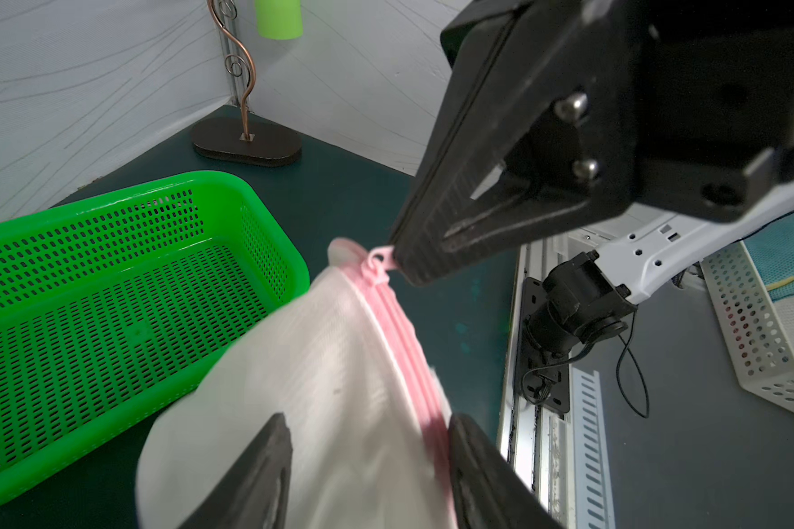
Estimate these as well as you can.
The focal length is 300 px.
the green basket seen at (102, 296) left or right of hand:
left
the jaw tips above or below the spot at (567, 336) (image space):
below
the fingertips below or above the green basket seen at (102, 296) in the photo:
below
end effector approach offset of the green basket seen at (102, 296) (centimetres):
26.2
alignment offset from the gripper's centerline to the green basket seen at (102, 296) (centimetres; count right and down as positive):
-34.3, 12.4
